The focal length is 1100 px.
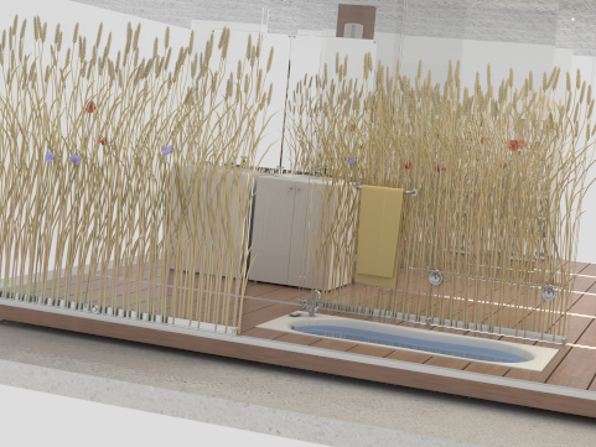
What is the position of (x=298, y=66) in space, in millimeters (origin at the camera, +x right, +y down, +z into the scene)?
(-1, -1249, 8677)

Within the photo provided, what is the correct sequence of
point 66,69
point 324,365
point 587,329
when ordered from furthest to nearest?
point 587,329, point 66,69, point 324,365

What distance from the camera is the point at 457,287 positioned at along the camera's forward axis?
705cm

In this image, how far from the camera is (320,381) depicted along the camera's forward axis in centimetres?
607

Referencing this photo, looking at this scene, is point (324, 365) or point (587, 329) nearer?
point (324, 365)

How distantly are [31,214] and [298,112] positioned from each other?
2.68 m

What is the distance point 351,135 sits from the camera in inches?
286

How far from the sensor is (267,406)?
5.48 m

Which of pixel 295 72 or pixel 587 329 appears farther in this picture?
pixel 295 72

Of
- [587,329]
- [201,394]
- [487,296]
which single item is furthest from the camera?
[587,329]

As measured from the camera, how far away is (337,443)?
5.35 meters

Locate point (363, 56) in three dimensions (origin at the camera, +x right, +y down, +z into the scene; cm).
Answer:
(43, -110, 719)

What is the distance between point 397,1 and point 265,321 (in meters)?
2.23

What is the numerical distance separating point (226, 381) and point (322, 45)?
2512 millimetres

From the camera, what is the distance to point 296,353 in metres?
6.15

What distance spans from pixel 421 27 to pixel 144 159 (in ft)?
6.60

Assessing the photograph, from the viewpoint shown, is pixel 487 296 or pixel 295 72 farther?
pixel 295 72

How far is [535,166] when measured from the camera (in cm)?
682

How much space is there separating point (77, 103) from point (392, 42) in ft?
6.73

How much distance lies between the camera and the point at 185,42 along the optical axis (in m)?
6.27

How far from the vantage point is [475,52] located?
6.92 meters

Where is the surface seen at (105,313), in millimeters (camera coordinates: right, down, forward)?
(-1117, 523, 6553)

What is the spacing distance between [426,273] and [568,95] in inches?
57.2
